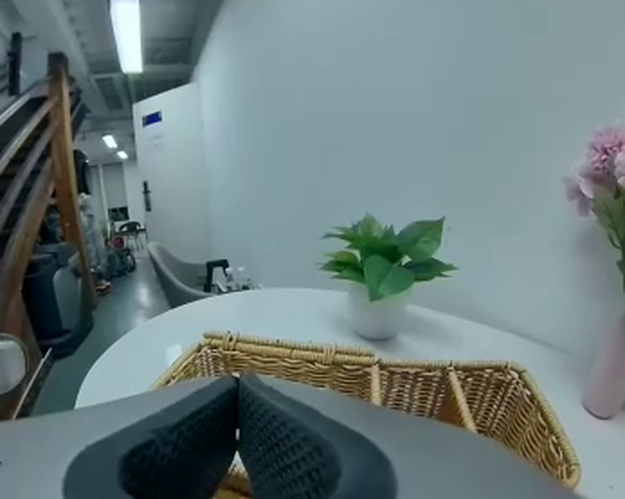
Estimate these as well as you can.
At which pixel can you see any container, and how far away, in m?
(411,386), 0.241 m

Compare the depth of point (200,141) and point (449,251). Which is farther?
point (200,141)

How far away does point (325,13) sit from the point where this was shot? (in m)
0.672 m

